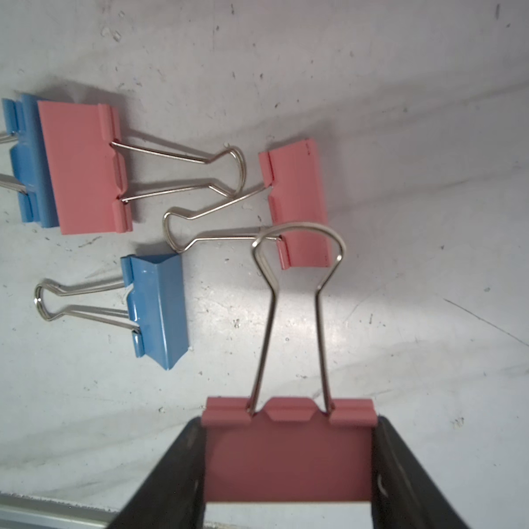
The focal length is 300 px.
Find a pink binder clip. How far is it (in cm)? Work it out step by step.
Position in the image: (80, 129)
Opposite edges: (49, 167), (244, 161)
Size in the image = sqrt((244 - 49)^2 + (167 - 161)^2) = 195 px
True size: about 8.0 cm
Depth = focal length * true size / size in the image = 300 * 8.0 / 195 = 12.3 cm
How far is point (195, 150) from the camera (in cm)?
13.4
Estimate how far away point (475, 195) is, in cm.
13.5
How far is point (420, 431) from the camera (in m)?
0.166
